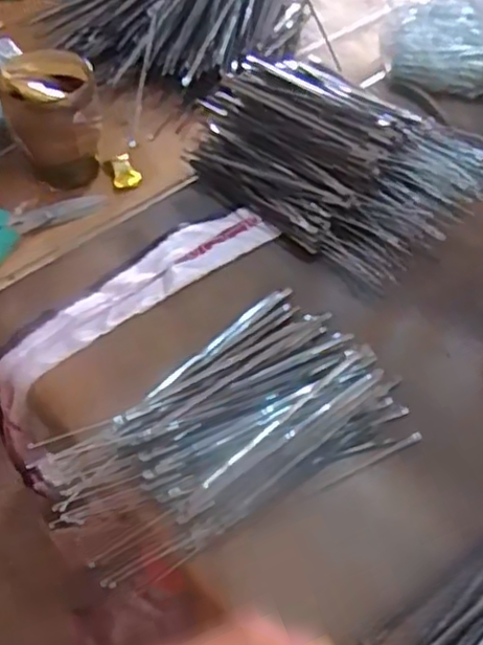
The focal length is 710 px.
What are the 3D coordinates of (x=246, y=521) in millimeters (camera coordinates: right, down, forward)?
(4, 139, 491)

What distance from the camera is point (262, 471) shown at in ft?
1.669

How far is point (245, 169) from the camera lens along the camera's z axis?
27.65 inches

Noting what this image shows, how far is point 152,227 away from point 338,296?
0.191 m

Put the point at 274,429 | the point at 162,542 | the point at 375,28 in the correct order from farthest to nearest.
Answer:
the point at 375,28
the point at 274,429
the point at 162,542

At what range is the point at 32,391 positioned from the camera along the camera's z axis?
576 mm

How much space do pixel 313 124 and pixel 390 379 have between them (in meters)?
0.266

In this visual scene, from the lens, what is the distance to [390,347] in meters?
0.588

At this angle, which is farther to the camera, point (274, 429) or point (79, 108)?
point (79, 108)

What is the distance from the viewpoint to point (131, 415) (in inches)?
20.34

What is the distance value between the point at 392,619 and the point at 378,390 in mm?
173

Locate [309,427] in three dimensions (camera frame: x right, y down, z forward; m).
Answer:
(0.052, 0.080, 0.531)

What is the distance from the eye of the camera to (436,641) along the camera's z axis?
428 millimetres

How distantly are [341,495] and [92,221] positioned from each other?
14.52 inches

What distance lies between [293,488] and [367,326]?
16.5 cm

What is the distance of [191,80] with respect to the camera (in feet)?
2.618

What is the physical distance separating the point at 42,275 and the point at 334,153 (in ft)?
0.954

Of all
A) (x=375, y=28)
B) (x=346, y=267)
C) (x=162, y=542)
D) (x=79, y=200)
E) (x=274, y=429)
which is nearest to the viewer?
(x=162, y=542)

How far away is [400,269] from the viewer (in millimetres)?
630

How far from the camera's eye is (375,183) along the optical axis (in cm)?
64.4

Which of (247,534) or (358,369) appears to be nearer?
(247,534)

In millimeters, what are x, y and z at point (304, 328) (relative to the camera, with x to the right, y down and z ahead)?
(53, 6, 593)

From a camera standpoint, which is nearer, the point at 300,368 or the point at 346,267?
the point at 300,368
